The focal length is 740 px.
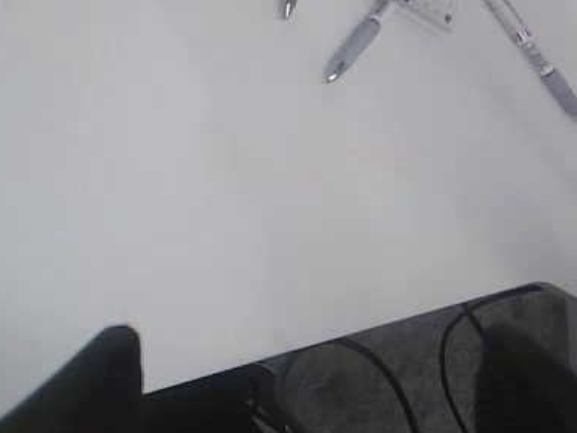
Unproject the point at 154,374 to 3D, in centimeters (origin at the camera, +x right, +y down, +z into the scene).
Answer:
(-7.2, 8.4, 40.5)

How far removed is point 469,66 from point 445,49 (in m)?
0.025

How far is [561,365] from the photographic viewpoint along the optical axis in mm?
101

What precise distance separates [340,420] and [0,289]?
3.950 ft

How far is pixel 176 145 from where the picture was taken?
421 mm

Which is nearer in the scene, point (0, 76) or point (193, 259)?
point (0, 76)

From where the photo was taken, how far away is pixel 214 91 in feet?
1.429

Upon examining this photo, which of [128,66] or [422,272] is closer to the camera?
[128,66]

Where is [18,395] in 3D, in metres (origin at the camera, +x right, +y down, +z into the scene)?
(-0.130, 0.086, 0.369)

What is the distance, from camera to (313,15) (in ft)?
1.562

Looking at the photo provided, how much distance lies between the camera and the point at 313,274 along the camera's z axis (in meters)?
0.462

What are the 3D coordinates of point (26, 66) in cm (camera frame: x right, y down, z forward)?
(-13.3, -7.6, 38.0)

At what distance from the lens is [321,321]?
0.463 m

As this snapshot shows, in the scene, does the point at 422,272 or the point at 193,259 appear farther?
the point at 422,272

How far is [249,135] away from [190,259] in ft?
0.271

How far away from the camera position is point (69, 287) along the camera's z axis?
0.384 meters

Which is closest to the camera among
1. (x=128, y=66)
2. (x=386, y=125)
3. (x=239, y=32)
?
(x=128, y=66)

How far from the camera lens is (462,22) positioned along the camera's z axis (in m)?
0.544

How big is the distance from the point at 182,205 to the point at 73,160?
65 millimetres

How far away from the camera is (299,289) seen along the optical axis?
0.456 m

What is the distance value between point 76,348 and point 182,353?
0.058 metres

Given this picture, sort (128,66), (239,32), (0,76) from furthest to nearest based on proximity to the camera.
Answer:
(239,32), (128,66), (0,76)

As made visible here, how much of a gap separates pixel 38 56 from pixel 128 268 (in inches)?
4.67
